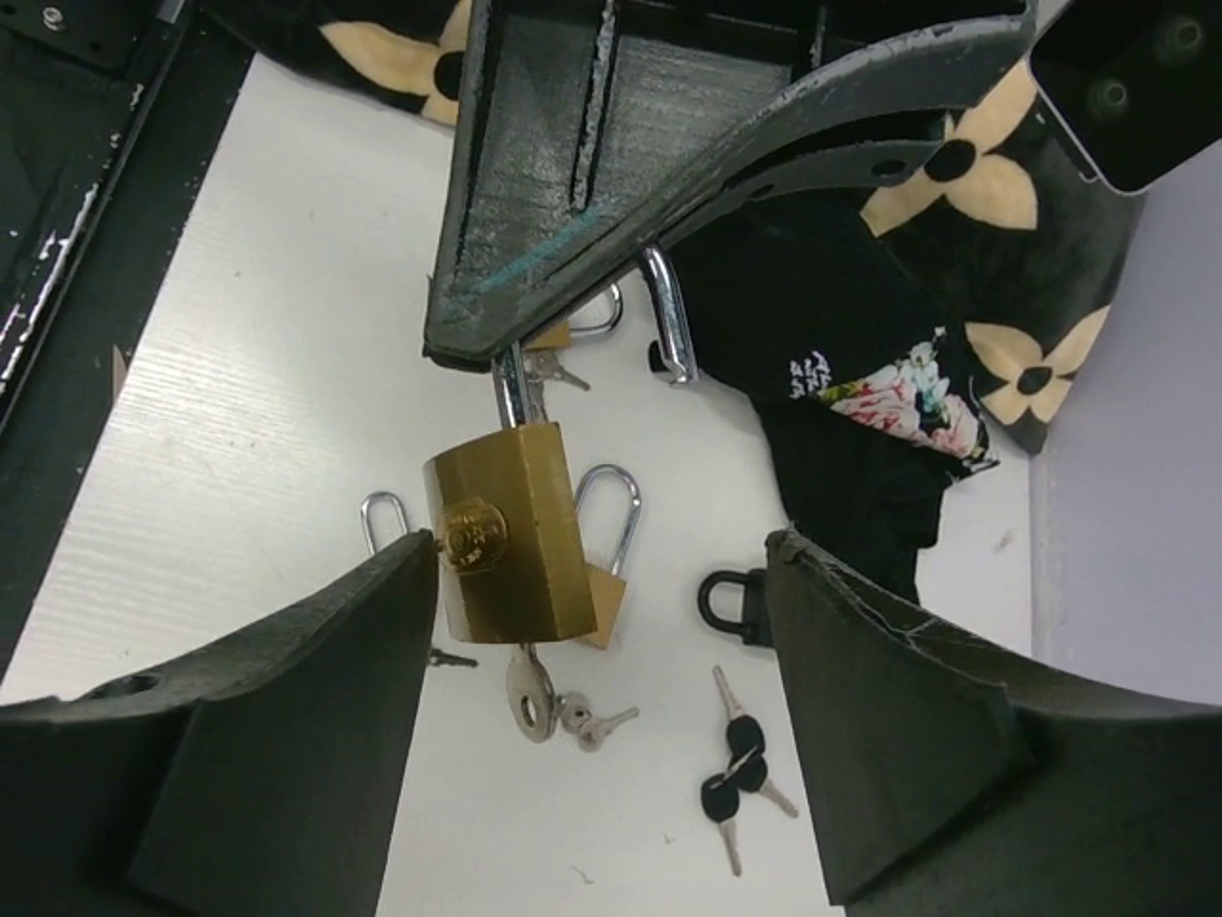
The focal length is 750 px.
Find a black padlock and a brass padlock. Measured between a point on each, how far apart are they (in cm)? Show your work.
Black padlock: pixel (753, 629), depth ≈ 49.9 cm
Brass padlock: pixel (503, 507), depth ≈ 13.6 cm
Gap in the image plane ≈ 15.5 cm
Depth gap = 49.9 − 13.6 = 36.3 cm
Straight-line distance = √(gap in the image plane² + depth gap²) = √(15.5² + 36.3²) = 39.5 cm
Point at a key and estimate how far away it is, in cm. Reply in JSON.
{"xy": [596, 730], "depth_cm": 45.1}
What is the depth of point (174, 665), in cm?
8.4
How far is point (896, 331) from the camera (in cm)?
50.9
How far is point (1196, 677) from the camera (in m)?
0.524
